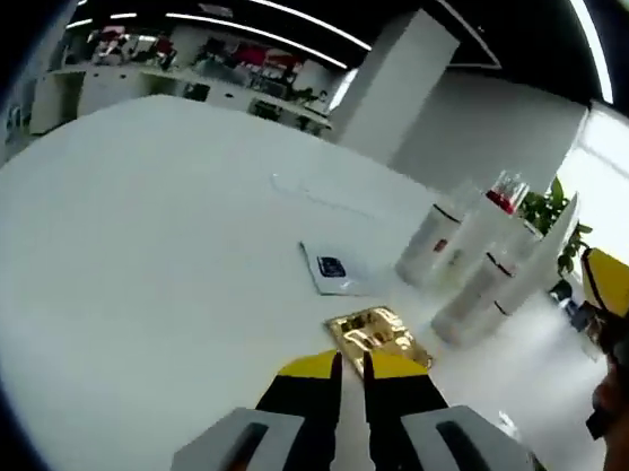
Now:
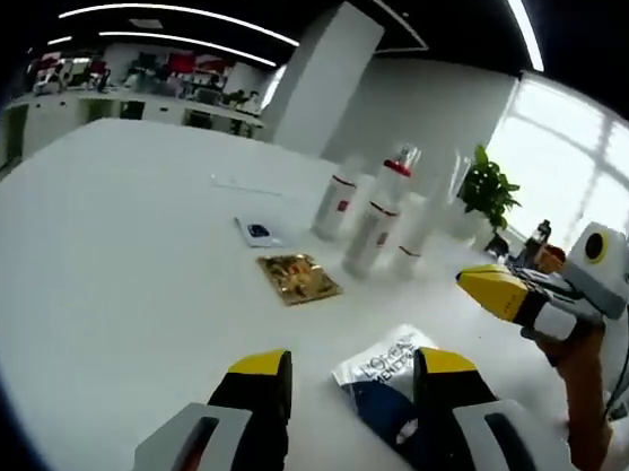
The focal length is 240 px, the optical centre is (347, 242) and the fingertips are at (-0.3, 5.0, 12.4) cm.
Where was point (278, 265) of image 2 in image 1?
[355, 329]
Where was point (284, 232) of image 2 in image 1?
[361, 269]
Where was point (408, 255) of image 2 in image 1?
[501, 314]
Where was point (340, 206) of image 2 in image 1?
[438, 245]
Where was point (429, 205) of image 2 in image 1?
[538, 258]
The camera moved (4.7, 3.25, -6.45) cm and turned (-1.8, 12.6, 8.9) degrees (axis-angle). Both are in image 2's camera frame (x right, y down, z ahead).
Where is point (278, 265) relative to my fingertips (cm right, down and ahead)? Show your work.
Same point in image 1: (355, 329)
Lens distortion: small
Without the rotation = (355, 329) rotated by (1.8, -12.6, -8.9) degrees = (315, 323)
Parallax in y = 323 - 265 = 58 px
Pixels from centre = 323 - 242 = 81 px
Depth = (focal length · move down - pixels from centre · move ahead) / parallax = (240 · 3.25 - 81 · (-6.45)) / 58 = (780 - (-522.45)) / 58 = 1302.45 / 58 = 22.5 cm
Right of the camera ≈ -6.7 cm
Down from the camera ≈ 2.3 cm
Offset = (right, down, depth) - fingertips = (-6.7, 2.3, 22.5) - (-0.3, 5.0, 12.4) = (-6.4, -2.7, 10.1) cm
Between the fingers? no
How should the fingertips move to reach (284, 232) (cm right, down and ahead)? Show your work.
Same point in image 1: (361, 269)
Lens distortion: small
Without the rotation = (361, 269) rotated by (1.8, -12.6, -8.9) degrees = (312, 263)
Parallax in y = 263 - 232 = 31 px
Pixels from centre = 263 - 242 = 21 px
Depth = (focal length · move down - pixels from centre · move ahead) / parallax = (240 · 3.25 - 21 · (-6.45)) / 31 = (780 - (-135.45)) / 31 = 915.45 / 31 = 29.5 cm
Right of the camera ≈ -8.1 cm
Down from the camera ≈ -1.3 cm
Offset = (right, down, depth) - fingertips = (-8.1, -1.3, 29.5) - (-0.3, 5.0, 12.4) = (-7.8, -6.3, 17.1) cm
Between the fingers? no
